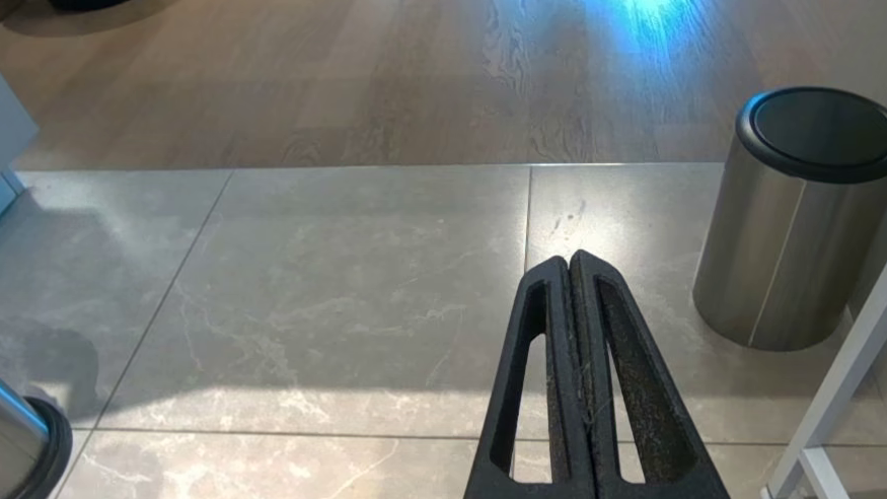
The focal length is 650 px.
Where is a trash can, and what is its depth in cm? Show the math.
Pixel: (823, 144)
Edges: (737, 342), (841, 90)
Size in pixels = √((841 - 737)² + (342 - 90)²) = 273 px
True size ≈ 35.9 cm
Depth = focal length × true size / size in pixels = 650 × 35.9 / 273 = 85.5 cm
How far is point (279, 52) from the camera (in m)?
1.578
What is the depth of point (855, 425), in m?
0.847
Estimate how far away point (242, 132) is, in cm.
136.0
